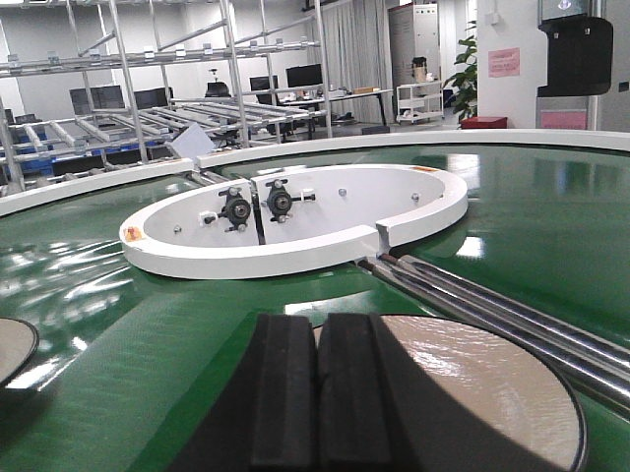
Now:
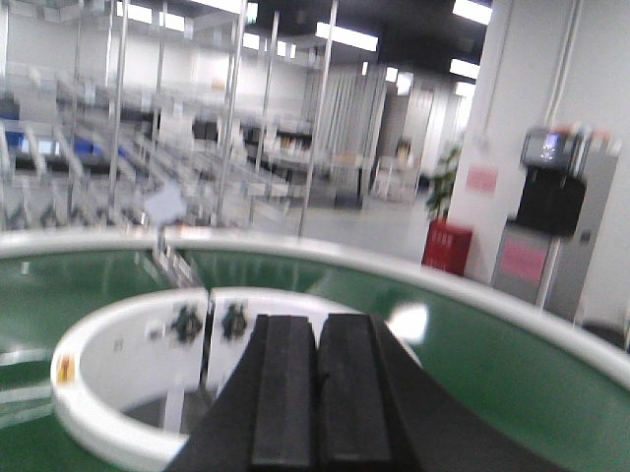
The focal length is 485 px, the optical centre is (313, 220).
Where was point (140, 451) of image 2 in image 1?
[212, 260]
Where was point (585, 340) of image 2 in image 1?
out of view
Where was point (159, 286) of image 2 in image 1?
hidden
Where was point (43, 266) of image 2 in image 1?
[95, 197]
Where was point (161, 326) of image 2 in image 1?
[213, 214]
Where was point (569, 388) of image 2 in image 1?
[622, 173]
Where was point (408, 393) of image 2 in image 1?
on the gripper
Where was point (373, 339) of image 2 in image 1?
on the gripper
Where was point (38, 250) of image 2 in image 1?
[88, 187]
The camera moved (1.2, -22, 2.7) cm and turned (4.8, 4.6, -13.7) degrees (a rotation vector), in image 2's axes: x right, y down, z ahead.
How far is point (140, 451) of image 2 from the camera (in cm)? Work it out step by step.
Match in image 1: (212, 260)
Lens distortion: small
With the camera's turn undone = (212, 260) rotated by (-4.8, -4.6, 13.7) degrees = (158, 272)
Disparity in y = 272 − 451 = -179 px
Pixels from centre = 272 − 220 = 52 px
Depth = (focal length × move down − pixels from centre × move ahead) / disparity = (485 × (-22) − 52 × 2.7) / (-179) = (-10670 − 140.4) / (-179) = -10810.4 / (-179) = 60.4 cm
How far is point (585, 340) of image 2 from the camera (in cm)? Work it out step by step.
Match in image 1: out of view, so can't triangulate
Estimated depth ≈ 120.1 cm
